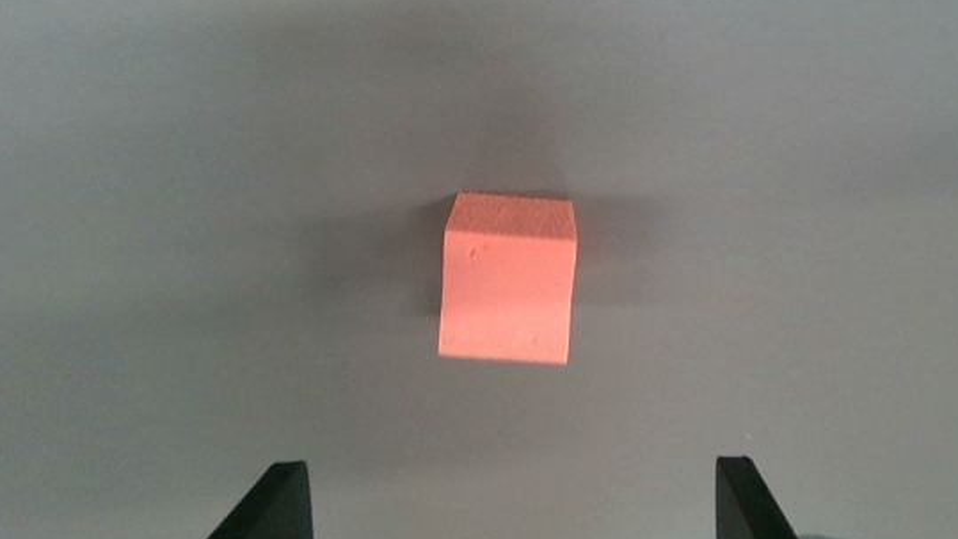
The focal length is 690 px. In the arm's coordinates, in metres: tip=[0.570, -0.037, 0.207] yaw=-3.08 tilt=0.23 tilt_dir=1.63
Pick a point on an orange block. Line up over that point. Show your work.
Orange block: pixel (509, 244)
Going straight down, the gripper lands at: (531, 222)
Offset right in the picture ≈ -0.010 m
Offset up in the picture ≈ -0.005 m
Picture right, in the arm's axes = (cos(yaw), sin(yaw)) = (cos(-3.08), sin(-3.08)) = (-0.998, -0.062)
Picture up, in the arm's axes = (-sin(yaw), cos(yaw)) = (0.062, -0.998)
Move = offset right × picture right + offset up × picture up = -0.010 × (-0.998, -0.062) + (-0.005) × (0.062, -0.998) = (0.010, 0.006) m
Goal = tip + move = (0.570, -0.037) + (0.010, 0.006) = (0.580, -0.031) m
Distance to move = √(0.010² + 0.006²) = 0.012 m
Already lined up (within 0.02 m)? 0.012 < 0.02, so yes
